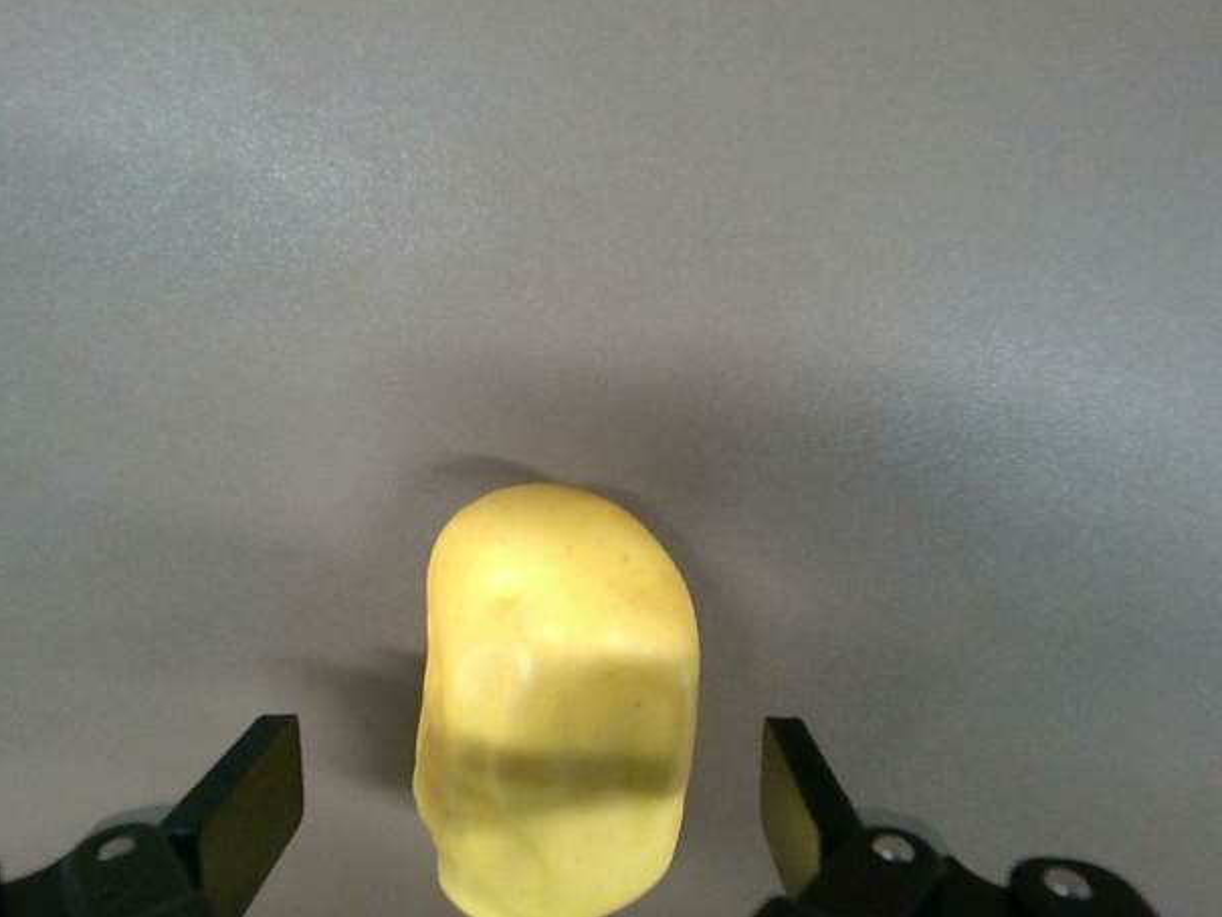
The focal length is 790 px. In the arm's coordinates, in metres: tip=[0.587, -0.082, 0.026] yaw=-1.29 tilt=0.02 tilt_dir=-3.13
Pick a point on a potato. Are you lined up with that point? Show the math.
Potato: at (564, 655)
Spot straight below the gripper: (532, 769)
Gap right in the picture ≈ 0.008 m
Gap up in the picture ≈ 0.035 m
Picture right, in the arm's axes = (cos(yaw), sin(yaw)) = (cos(-1.29), sin(-1.29)) = (0.277, -0.961)
Picture up, in the arm's axes = (-sin(yaw), cos(yaw)) = (0.961, 0.277)
Move = gap right × picture right + gap up × picture up = 0.008 × (0.277, -0.961) + 0.035 × (0.961, 0.277) = (0.036, 0.002) m
New position = tip + move = (0.587, -0.082) + (0.036, 0.002) = (0.623, -0.080) m
Length of the move = √(0.036² + 0.002²) = 0.036 m
Lined up (within 0.02 m)? 0.036 ≥ 0.02, so no
